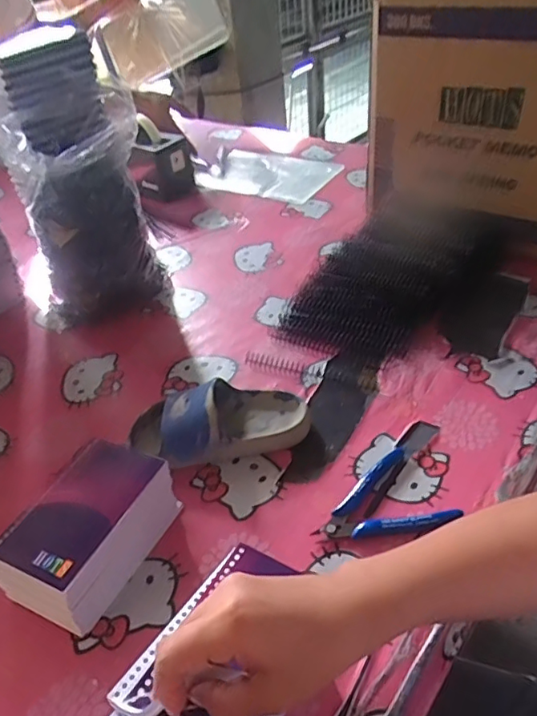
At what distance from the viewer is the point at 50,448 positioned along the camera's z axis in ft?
1.878

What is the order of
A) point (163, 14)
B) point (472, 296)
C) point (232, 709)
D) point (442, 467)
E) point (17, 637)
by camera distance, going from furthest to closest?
point (163, 14)
point (472, 296)
point (442, 467)
point (17, 637)
point (232, 709)

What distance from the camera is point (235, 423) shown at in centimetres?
56.3

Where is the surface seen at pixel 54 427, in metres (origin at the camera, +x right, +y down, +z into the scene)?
(-0.235, 0.078, 0.597)

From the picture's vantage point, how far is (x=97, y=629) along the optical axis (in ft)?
1.345

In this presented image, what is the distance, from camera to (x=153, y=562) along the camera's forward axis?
1.477 feet

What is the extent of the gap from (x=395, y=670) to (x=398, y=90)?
70.2 centimetres

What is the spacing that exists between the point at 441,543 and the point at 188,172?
2.989 feet

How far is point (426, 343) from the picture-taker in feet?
2.077

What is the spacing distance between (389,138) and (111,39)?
91.7 cm

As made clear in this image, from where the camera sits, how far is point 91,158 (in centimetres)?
65.8

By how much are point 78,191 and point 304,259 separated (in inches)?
12.60

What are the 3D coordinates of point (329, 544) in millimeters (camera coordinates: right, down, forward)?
(52, 157, 442)

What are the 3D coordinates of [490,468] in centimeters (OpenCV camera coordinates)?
(20.4, 10.2, 48.9)

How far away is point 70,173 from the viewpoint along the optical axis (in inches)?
25.20

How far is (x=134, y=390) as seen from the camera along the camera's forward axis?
630mm

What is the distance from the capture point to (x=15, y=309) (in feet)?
2.599

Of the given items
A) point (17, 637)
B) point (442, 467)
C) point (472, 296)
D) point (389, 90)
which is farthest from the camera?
point (389, 90)

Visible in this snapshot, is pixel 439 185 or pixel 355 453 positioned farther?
pixel 439 185

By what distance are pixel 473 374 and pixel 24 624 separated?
487 millimetres

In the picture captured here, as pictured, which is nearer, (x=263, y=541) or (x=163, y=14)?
(x=263, y=541)

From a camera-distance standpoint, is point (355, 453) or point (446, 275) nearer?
point (355, 453)

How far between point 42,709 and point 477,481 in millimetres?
392
